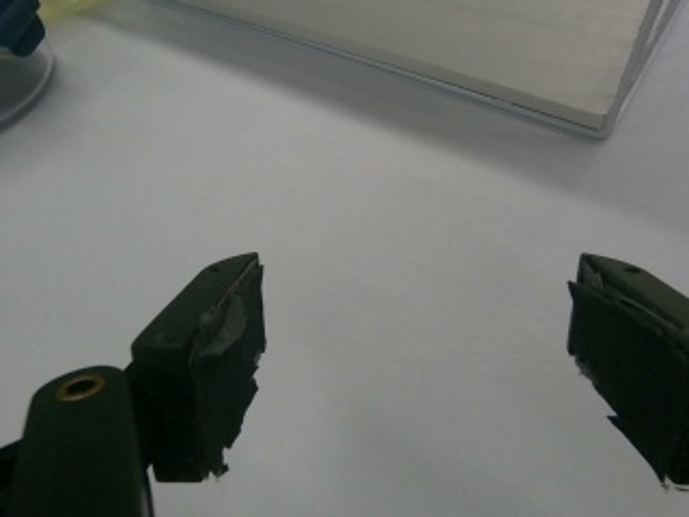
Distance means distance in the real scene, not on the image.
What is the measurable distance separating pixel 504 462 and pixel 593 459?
0.032m

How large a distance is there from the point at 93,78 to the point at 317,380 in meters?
0.296

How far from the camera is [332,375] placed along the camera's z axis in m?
0.201

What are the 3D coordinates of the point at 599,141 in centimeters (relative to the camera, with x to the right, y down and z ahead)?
(13.7, -6.3, 24.1)

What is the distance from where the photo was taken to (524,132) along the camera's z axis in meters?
0.254

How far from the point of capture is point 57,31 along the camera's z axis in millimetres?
403

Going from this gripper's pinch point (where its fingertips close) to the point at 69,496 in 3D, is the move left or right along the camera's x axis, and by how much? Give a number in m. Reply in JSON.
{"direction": "left", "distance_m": 0.045}

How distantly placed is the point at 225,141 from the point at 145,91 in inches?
3.54

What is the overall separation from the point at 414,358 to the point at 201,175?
0.169 m

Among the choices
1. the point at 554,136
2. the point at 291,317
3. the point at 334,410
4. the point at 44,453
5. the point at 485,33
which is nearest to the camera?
the point at 44,453

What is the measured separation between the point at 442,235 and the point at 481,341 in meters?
0.057

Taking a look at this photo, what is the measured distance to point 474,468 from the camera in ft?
0.560

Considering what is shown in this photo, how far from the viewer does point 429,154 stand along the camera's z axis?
259 mm

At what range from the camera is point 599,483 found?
0.160 metres

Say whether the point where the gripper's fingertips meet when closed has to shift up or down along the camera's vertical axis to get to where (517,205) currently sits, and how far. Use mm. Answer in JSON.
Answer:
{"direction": "up", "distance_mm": 33}

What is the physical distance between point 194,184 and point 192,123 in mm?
54

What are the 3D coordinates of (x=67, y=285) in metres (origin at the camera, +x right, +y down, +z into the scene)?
(-0.144, 0.014, 0.255)

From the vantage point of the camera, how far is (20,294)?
257mm

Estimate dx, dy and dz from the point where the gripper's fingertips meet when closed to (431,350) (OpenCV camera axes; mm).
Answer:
(21, 33, 87)

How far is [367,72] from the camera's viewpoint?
307 mm

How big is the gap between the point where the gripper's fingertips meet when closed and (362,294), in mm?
109

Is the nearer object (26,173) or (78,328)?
(78,328)

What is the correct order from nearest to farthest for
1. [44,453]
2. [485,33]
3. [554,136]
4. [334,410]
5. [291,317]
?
[44,453]
[334,410]
[291,317]
[554,136]
[485,33]

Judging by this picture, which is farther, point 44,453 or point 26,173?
point 26,173

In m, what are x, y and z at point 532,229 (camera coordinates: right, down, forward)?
(0.092, -0.014, 0.221)

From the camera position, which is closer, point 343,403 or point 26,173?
point 343,403

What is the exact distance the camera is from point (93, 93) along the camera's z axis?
1.136 ft
